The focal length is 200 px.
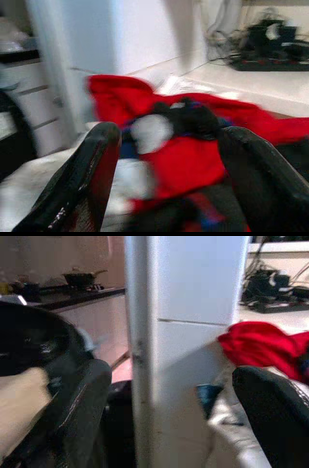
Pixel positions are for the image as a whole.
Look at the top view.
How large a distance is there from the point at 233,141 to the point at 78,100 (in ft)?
1.146

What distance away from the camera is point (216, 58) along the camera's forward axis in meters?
0.650

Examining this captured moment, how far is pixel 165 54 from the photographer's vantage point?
0.397 m

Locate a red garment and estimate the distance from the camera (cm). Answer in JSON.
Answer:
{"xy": [120, 99], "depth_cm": 25.5}

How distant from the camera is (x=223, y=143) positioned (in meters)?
0.096

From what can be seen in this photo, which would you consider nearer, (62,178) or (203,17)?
(62,178)

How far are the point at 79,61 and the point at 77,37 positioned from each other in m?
0.040

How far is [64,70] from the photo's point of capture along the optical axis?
0.369 metres

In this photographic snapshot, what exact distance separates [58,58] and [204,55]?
1.299 feet

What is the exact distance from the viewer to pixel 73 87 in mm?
373

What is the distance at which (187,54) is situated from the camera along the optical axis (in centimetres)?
49.0

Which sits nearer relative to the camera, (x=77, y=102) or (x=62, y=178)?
(x=62, y=178)

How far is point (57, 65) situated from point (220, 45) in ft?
1.639

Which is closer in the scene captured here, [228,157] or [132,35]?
[228,157]

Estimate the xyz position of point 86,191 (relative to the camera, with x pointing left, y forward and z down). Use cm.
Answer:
(2.0, 5.9, 2.4)

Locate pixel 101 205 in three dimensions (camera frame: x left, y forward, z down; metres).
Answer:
(0.019, 0.072, 0.034)

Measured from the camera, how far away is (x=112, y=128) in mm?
89

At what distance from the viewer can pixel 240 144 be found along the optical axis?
0.261 ft
